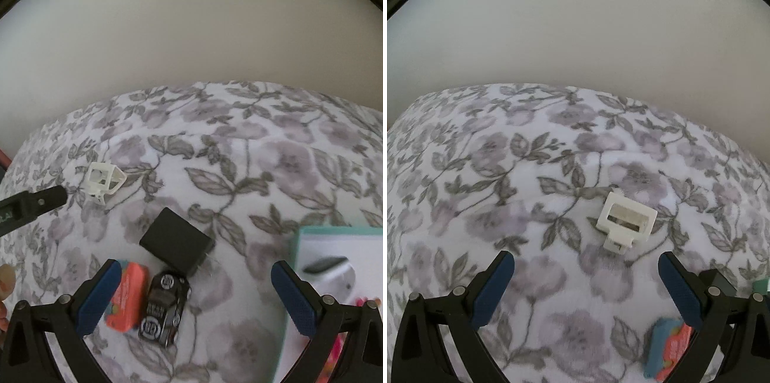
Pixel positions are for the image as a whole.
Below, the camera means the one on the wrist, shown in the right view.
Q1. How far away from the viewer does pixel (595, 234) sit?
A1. 0.178 m.

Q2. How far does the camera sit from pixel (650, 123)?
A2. 0.267 m.

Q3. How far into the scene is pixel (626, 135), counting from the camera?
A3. 0.250 m.

